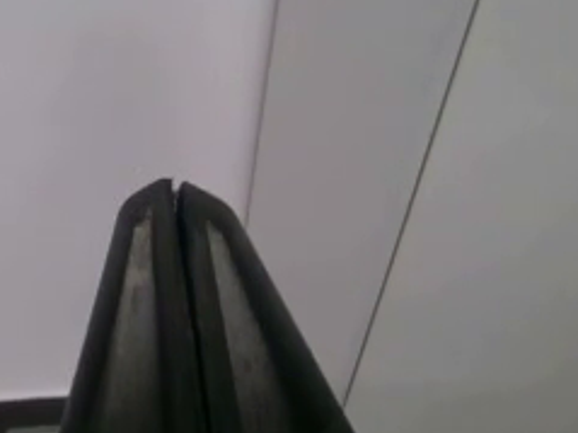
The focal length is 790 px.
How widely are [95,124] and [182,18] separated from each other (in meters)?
0.142

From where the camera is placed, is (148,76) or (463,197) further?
(148,76)

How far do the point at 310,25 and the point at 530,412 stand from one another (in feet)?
1.220

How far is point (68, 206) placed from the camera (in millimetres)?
855

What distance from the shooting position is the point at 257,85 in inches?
31.89

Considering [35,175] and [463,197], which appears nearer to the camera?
[463,197]

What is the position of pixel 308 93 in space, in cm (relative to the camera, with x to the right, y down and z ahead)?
(1.2, -10.1, 67.3)

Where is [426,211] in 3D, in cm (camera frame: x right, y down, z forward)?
(7.9, -0.2, 50.9)

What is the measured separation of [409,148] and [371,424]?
278mm

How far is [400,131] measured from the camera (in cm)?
50.4

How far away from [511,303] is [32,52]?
0.463 meters

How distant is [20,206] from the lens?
0.839 m

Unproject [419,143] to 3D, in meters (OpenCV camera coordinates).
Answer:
(0.070, -0.041, 0.481)

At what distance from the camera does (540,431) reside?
0.750 m

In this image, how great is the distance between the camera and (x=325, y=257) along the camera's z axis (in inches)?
25.93

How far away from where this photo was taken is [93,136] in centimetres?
80.1

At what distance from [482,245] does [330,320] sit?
154mm

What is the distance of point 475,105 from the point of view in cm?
46.3

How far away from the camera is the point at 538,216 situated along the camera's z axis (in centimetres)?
54.1

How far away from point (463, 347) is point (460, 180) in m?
0.176
